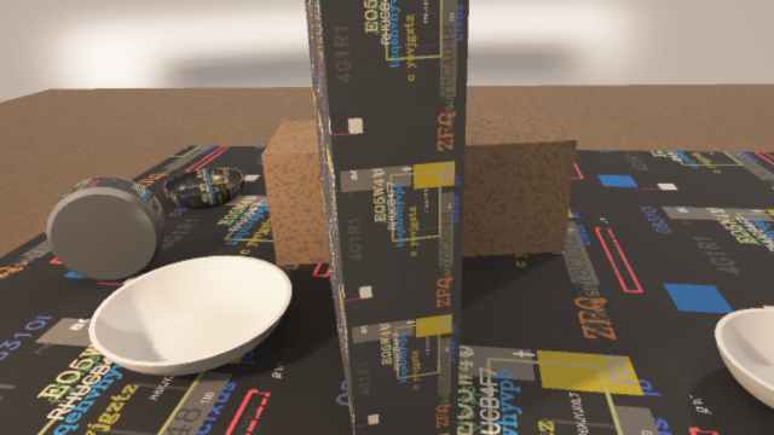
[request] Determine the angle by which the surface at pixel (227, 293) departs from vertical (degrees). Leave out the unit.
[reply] 56
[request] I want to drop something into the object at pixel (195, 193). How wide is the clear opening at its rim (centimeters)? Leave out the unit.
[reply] 8.6
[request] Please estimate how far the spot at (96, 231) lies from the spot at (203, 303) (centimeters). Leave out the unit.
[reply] 11.1
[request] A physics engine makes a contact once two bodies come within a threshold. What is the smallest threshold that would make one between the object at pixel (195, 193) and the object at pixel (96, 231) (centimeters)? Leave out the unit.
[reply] 10.2
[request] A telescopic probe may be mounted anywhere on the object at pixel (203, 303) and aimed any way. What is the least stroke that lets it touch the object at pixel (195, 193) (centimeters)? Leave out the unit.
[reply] 17.0
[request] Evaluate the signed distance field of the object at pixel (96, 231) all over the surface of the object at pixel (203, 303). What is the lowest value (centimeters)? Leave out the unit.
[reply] 4.3
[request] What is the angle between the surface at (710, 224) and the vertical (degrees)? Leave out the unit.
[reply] 90
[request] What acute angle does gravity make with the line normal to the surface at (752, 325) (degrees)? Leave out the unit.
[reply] 62
